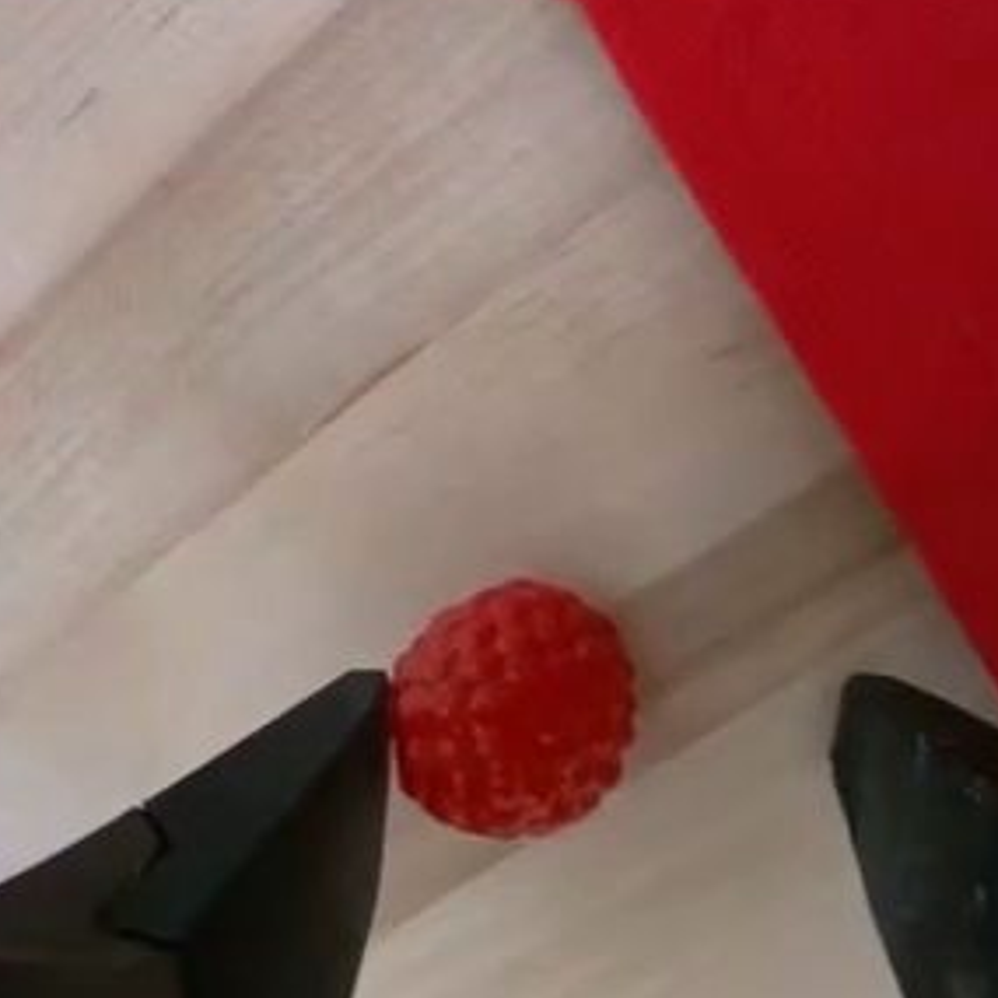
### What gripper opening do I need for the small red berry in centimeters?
Roughly 2.1 centimeters.

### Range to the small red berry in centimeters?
Roughly 9.7 centimeters.

